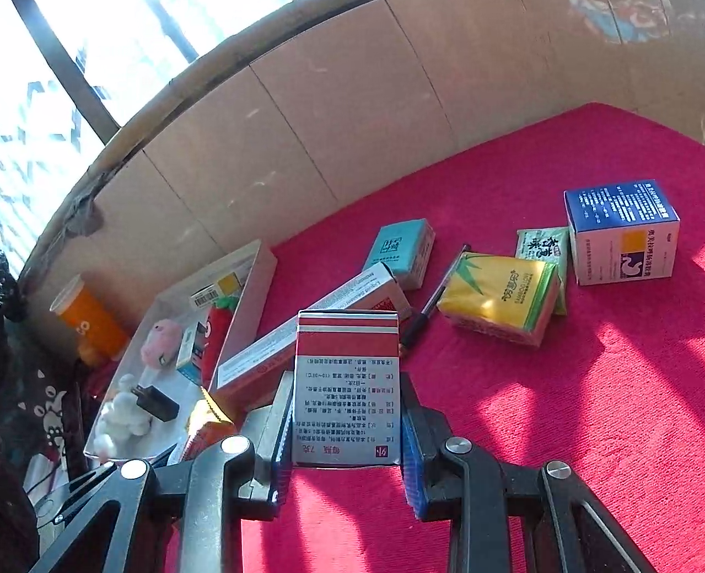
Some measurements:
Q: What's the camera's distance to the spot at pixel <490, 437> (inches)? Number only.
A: 6.8
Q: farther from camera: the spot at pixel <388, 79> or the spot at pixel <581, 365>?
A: spot at pixel <388, 79>
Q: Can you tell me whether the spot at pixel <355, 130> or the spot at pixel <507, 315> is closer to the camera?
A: spot at pixel <507, 315>
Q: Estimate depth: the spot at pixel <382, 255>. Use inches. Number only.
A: 12.0
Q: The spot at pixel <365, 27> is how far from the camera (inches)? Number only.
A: 13.5
